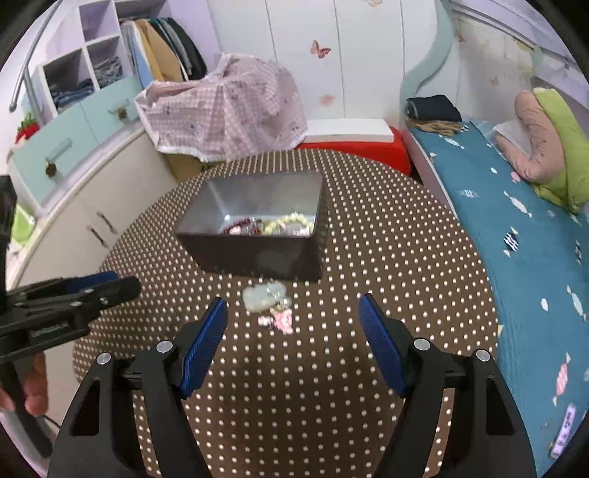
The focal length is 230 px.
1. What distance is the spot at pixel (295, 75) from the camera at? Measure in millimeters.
1165
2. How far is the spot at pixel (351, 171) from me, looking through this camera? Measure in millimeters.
343
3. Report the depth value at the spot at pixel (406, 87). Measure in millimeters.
1045
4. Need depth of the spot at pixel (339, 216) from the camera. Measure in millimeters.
281
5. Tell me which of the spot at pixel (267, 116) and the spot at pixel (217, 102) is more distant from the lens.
spot at pixel (267, 116)
